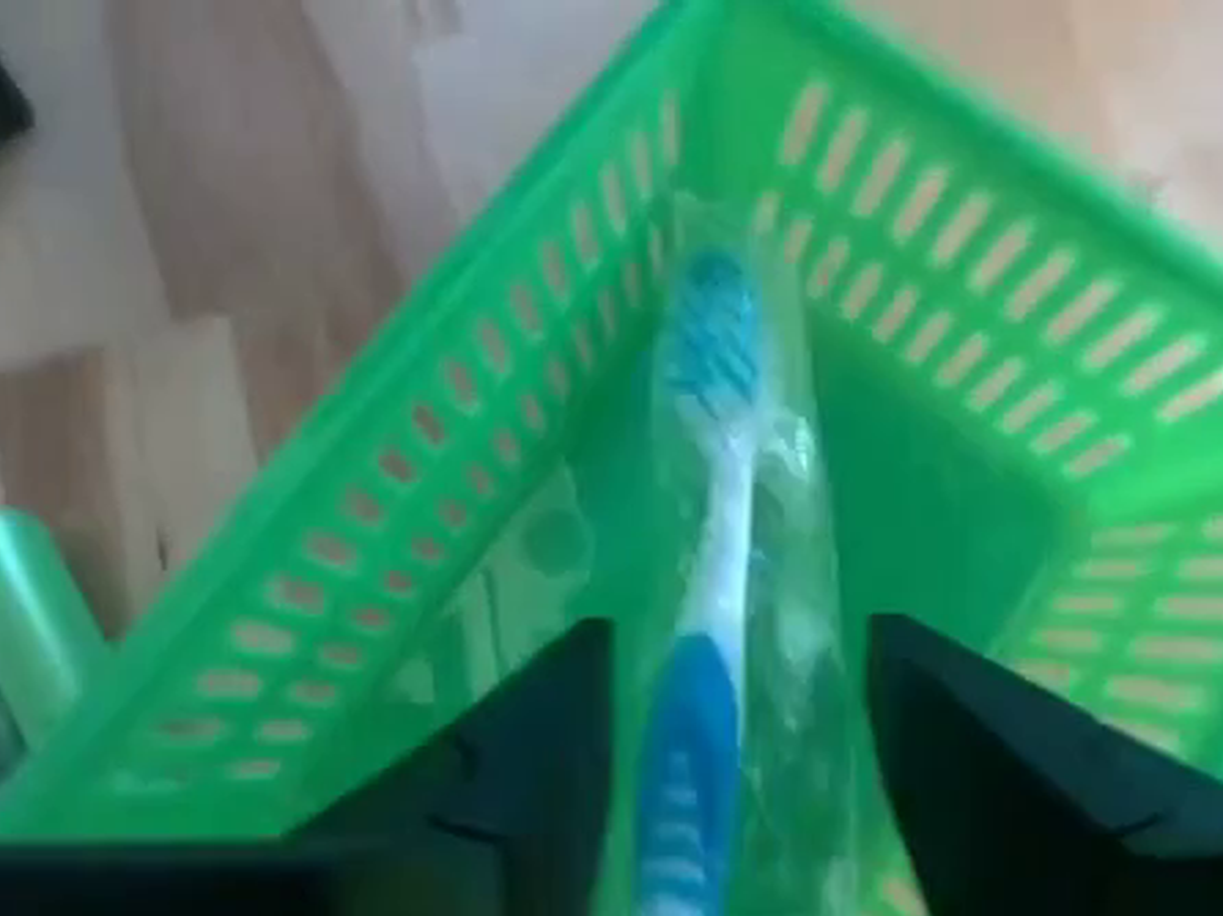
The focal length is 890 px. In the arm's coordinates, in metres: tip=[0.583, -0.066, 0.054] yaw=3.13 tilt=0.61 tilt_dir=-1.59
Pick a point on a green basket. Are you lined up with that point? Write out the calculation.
Green basket: at (1125, 451)
Going straight down, the gripper lands at: (756, 644)
Gap right in the image ≈ 0.064 m
Gap up in the image ≈ 0.033 m
Image right, in the arm's axes = (cos(yaw), sin(yaw)) = (cos(3.13), sin(3.13)) = (-1.000, 0.012)
Image up, in the arm's axes = (-sin(yaw), cos(yaw)) = (-0.012, -1.000)
Move = gap right × image right + gap up × image up = 0.064 × (-1.000, 0.012) + 0.033 × (-0.012, -1.000) = (-0.064, -0.032) m
Target = tip + move = (0.583, -0.066) + (-0.064, -0.032) = (0.519, -0.098) m
Length of the move = √((-0.064)² + (-0.032)²) = 0.072 m
Lined up (within 0.02 m)? 0.072 ≥ 0.02, so no
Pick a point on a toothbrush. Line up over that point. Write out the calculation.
Toothbrush: at (686, 813)
Going straight down, the gripper lands at: (756, 644)
Gap right in the image ≈ -0.009 m
Gap up in the image ≈ -0.019 m
Image right, in the arm's axes = (cos(yaw), sin(yaw)) = (cos(3.13), sin(3.13)) = (-1.000, 0.012)
Image up, in the arm's axes = (-sin(yaw), cos(yaw)) = (-0.012, -1.000)
Move = gap right × image right + gap up × image up = -0.009 × (-1.000, 0.012) + (-0.019) × (-0.012, -1.000) = (0.009, 0.019) m
Target = tip + move = (0.583, -0.066) + (0.009, 0.019) = (0.592, -0.047) m
Length of the move = √(0.009² + 0.019²) = 0.021 m
Lined up before moving (within 0.02 m)? 0.021 ≥ 0.02, so no
